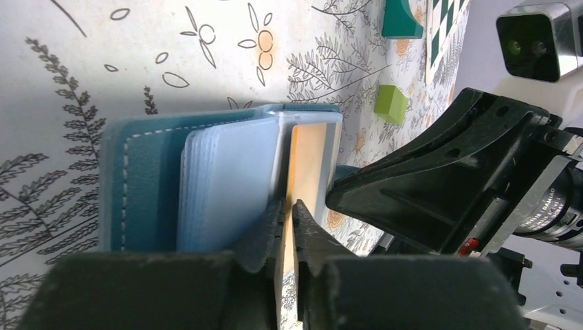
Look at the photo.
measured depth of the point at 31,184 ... 7.2 centimetres
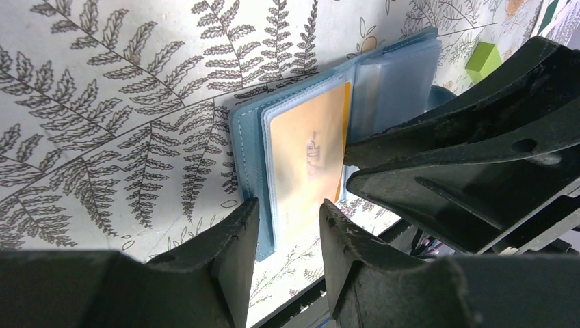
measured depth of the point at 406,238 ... 39.7 centimetres
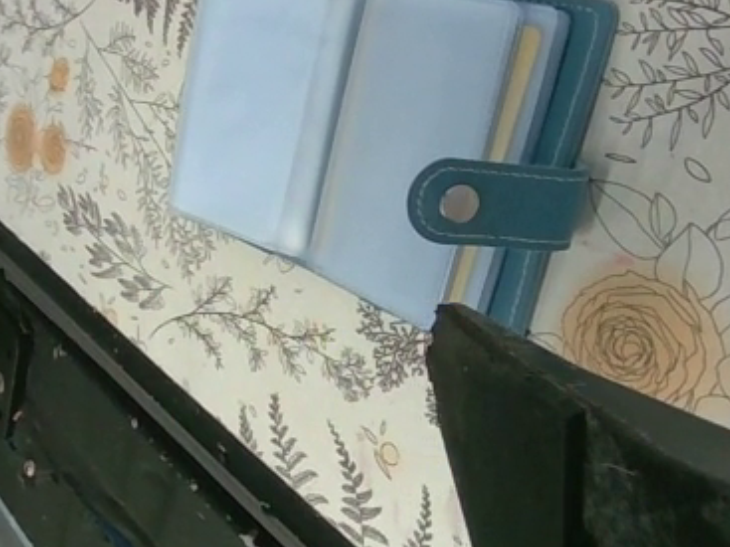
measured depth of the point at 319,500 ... 31.5 centimetres
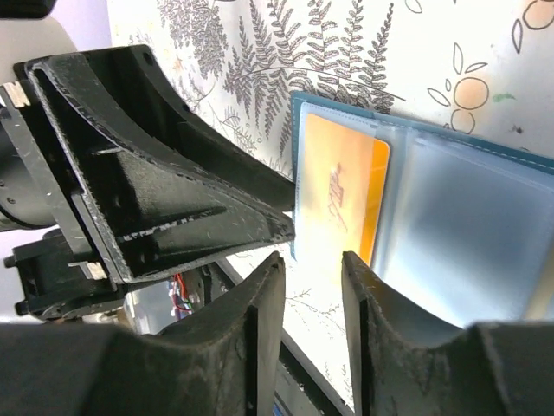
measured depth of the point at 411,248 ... 14.3 centimetres
